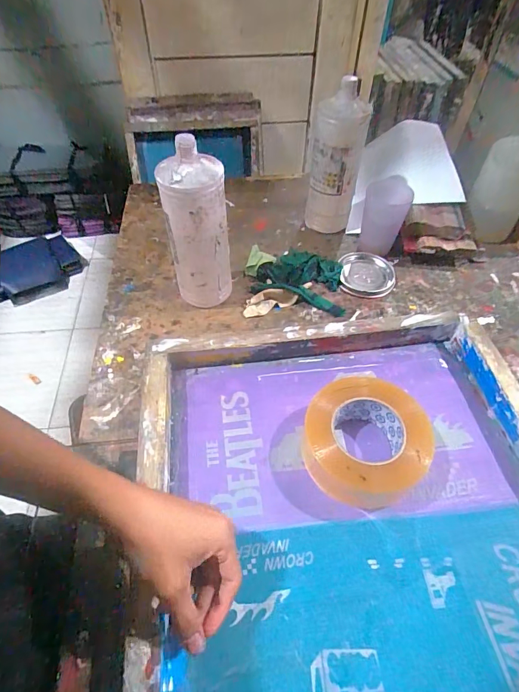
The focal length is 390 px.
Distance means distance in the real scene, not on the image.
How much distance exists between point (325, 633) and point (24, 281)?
1.633 metres

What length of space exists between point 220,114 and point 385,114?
65.8cm

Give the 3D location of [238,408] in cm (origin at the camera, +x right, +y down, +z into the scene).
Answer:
(-2.7, 7.9, 49.6)

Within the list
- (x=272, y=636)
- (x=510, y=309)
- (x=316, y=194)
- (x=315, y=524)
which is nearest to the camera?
(x=272, y=636)

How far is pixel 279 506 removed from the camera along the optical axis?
0.424 metres

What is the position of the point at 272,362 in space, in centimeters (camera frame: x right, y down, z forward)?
(1.9, 2.3, 54.2)

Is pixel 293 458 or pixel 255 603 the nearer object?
pixel 255 603

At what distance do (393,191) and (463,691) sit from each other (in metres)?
0.627

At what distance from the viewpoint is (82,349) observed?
51.71 inches

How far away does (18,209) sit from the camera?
1.610 meters

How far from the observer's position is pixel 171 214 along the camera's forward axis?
0.481m

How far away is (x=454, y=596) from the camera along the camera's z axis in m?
0.370

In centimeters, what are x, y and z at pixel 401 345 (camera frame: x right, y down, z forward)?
(20.1, -0.1, 55.4)

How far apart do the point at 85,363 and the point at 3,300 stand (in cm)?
48.9

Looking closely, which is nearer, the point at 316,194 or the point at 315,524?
the point at 315,524

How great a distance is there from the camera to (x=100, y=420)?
1.600 feet

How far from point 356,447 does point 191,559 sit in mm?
232

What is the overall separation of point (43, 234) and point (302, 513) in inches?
65.82

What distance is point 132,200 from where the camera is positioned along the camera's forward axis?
2.725 feet

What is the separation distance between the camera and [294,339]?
518 mm

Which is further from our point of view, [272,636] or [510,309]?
[510,309]

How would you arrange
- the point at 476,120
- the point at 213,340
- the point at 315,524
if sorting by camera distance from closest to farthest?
the point at 315,524 < the point at 213,340 < the point at 476,120

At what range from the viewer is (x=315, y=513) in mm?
418
